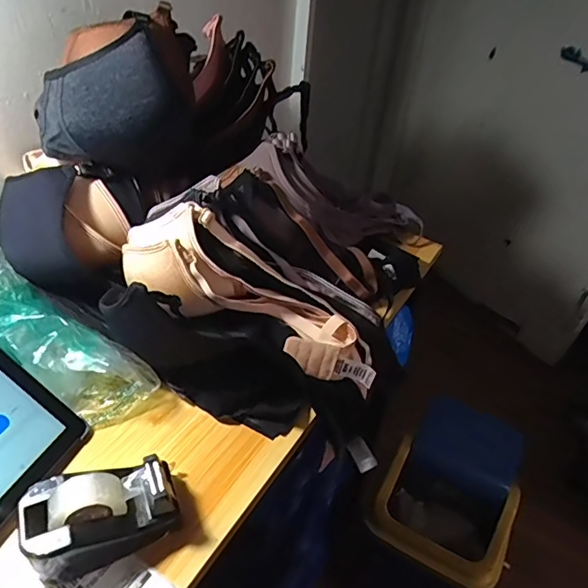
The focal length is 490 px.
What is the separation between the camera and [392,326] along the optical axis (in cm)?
64.8

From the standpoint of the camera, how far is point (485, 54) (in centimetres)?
122.2

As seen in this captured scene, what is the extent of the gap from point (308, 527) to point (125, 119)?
2.011 feet

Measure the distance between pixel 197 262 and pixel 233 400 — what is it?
0.418 ft

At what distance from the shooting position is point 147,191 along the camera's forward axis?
1.744ft

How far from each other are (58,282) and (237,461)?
0.237 m

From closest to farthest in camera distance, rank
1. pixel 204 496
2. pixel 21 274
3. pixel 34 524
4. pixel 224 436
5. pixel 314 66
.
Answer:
pixel 34 524 < pixel 204 496 < pixel 224 436 < pixel 21 274 < pixel 314 66

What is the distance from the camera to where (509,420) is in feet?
3.990

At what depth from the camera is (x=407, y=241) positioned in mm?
659

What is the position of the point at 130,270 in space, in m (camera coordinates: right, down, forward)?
(-0.155, -0.022, 0.467)

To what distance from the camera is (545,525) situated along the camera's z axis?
1.061 meters

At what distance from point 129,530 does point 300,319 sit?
0.782ft

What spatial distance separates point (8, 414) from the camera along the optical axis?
1.254ft

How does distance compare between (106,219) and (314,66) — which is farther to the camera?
(314,66)

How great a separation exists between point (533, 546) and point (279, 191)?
3.054ft

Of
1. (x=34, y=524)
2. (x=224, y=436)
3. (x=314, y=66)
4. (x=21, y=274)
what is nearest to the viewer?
(x=34, y=524)

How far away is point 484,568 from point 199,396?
20.18 inches

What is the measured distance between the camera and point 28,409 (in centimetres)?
39.2

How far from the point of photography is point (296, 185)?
51.6 cm

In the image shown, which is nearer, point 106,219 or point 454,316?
point 106,219

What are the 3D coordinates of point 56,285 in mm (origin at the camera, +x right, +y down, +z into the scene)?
(-225, -8, 468)

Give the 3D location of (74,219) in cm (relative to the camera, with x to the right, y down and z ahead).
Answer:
(-21.2, -7.2, 47.6)

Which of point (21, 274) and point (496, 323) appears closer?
point (21, 274)
